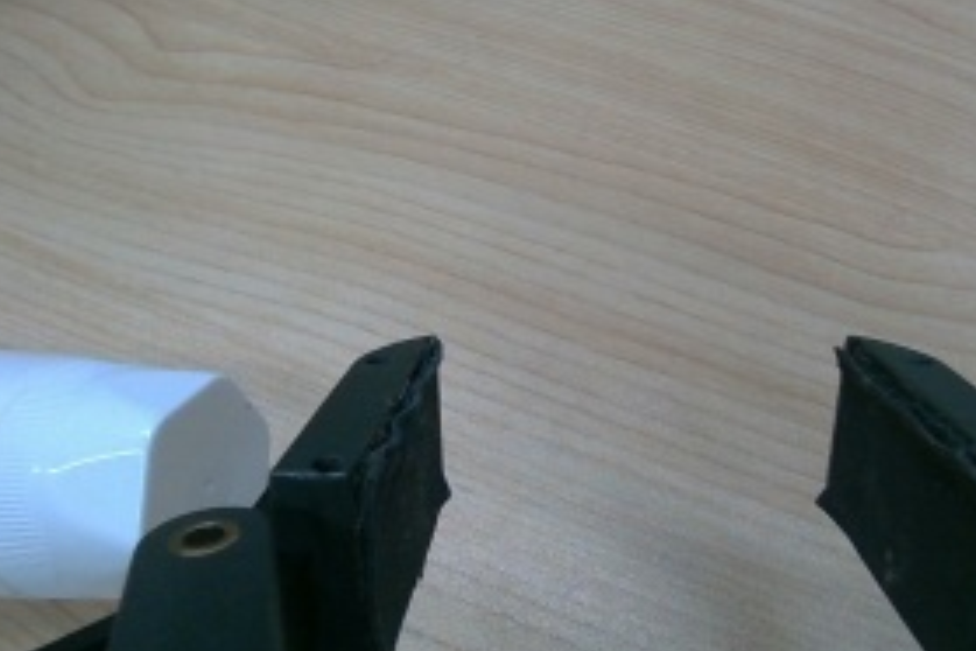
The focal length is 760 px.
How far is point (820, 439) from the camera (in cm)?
15.0
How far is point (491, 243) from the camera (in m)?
0.180
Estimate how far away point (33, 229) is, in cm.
18.4
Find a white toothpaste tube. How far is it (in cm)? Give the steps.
Position in the image: (15, 456)
Endpoints: (43, 597), (52, 359)
Size in pixels = √((52 − 43)² + (597 − 359)²) = 238 px
Physical size ≈ 3.6 cm
Depth = focal length × physical size ÷ size in pixels = 760 × 3.6 ÷ 238 = 11.5 cm
